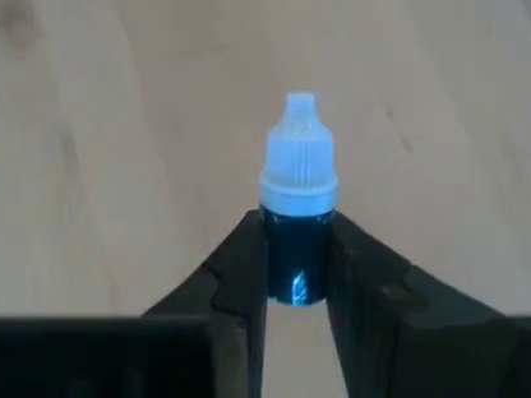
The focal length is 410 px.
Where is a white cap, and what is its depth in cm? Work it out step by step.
Position in the image: (299, 180)
Edges: (299, 92), (299, 216)
Size in the image = 216 - 92 = 124 px
Actual size ≈ 2.8 cm
Depth = focal length · actual size / size in the image = 410 · 2.8 / 124 = 9.3 cm
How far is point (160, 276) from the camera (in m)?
0.20
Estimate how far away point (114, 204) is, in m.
0.21
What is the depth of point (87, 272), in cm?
21.0
